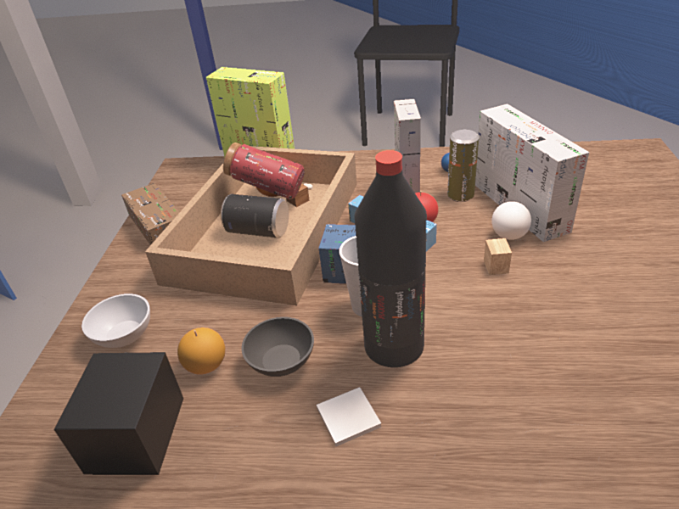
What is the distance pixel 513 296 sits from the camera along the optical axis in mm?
884

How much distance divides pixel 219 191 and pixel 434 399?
617 millimetres

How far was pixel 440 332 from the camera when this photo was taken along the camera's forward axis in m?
0.84

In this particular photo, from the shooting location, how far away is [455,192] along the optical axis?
3.581ft

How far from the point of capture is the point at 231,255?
102.2 centimetres

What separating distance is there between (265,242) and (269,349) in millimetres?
274

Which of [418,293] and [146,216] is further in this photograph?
[146,216]

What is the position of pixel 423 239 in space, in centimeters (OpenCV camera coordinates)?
(10.3, -1.8, 67.9)

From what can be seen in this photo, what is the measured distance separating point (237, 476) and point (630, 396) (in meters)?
0.51

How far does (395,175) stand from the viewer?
632 mm

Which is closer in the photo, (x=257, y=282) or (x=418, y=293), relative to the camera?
(x=418, y=293)

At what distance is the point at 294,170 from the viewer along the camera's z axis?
104.3 cm

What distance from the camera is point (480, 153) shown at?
3.583 ft

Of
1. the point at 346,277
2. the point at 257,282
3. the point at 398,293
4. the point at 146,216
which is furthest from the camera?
the point at 146,216

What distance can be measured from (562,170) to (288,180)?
476 mm

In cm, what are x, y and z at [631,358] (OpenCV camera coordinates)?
(40.3, 14.3, 77.0)

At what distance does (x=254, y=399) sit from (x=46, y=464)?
0.27 meters

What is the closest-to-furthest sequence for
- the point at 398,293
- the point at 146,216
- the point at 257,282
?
the point at 398,293
the point at 257,282
the point at 146,216

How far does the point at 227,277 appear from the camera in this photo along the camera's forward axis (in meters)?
0.91

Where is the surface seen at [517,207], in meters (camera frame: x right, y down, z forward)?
(0.306, -0.081, 0.961)

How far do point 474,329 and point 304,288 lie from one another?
0.28 meters

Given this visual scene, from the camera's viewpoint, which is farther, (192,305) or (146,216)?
(146,216)

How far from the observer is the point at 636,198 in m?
1.07
